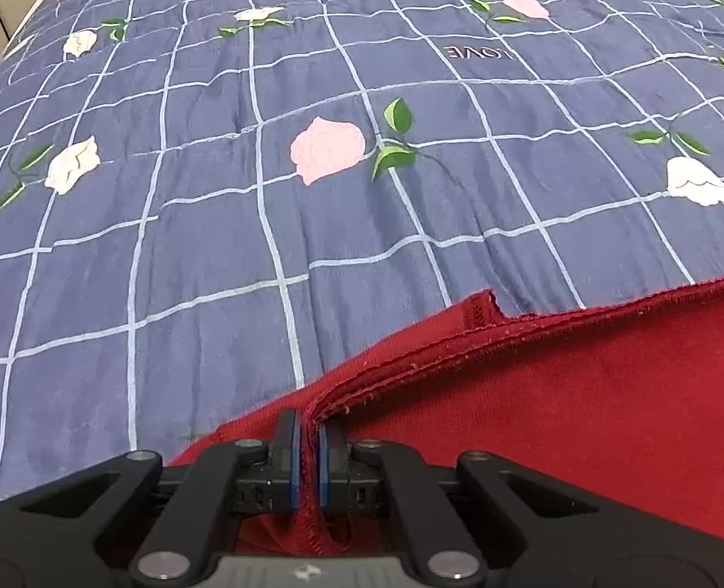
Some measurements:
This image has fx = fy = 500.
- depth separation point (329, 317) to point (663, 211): 3.7 centimeters
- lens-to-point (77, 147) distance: 28.3 centimeters
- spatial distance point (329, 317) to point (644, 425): 12.7 centimeters
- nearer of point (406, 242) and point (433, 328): Point (433, 328)
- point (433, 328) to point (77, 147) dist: 26.8 centimeters
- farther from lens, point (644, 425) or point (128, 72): Point (128, 72)
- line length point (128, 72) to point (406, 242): 29.4 centimeters
